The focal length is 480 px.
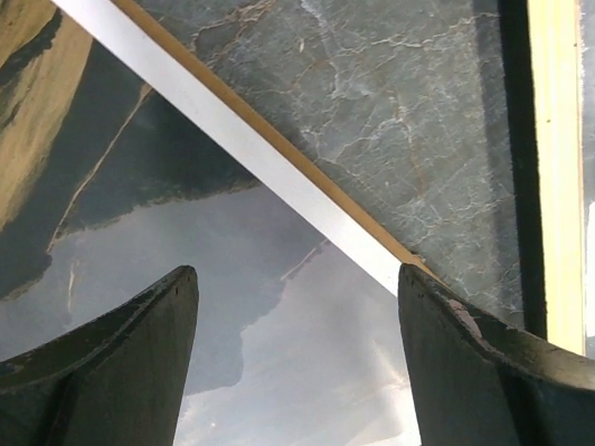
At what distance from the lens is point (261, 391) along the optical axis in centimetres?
22.7

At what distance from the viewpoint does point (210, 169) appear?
176 millimetres

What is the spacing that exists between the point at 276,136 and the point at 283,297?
70 millimetres

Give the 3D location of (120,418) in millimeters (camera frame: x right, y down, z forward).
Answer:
(-31, 35, 86)

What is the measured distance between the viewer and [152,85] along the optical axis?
0.161 m

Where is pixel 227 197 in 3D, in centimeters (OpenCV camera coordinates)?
(-2.6, -1.0, 18.2)

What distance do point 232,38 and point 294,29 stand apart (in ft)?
0.068

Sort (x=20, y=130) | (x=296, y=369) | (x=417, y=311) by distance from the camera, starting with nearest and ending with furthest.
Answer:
(x=417, y=311) → (x=20, y=130) → (x=296, y=369)

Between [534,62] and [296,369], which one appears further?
[296,369]

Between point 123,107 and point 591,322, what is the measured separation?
0.217m

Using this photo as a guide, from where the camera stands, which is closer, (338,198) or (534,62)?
(534,62)

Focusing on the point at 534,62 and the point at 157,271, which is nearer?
the point at 534,62

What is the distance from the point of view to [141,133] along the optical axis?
0.555 feet

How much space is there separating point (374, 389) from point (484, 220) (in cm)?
9.6

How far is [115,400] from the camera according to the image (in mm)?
84

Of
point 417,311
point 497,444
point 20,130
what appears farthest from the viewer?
point 20,130

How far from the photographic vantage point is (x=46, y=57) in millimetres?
157

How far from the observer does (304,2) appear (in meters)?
0.154

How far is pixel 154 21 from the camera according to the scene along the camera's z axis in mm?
154

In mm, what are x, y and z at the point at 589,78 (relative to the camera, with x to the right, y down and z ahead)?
(103, -51, 167)

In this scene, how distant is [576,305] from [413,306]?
103mm

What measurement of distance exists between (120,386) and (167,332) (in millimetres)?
29

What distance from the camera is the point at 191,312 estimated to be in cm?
14.1
